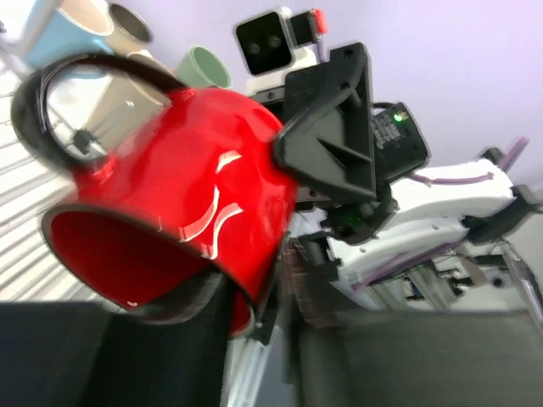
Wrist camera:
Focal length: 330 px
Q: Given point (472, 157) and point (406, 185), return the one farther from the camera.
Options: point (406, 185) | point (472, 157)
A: point (472, 157)
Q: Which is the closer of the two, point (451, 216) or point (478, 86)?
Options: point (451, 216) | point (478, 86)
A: point (451, 216)
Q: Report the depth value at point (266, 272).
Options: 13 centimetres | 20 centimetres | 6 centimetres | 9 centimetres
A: 13 centimetres
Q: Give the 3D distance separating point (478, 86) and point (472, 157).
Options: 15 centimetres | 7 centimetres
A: 15 centimetres
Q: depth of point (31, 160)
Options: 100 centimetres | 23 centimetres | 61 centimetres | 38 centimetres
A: 38 centimetres
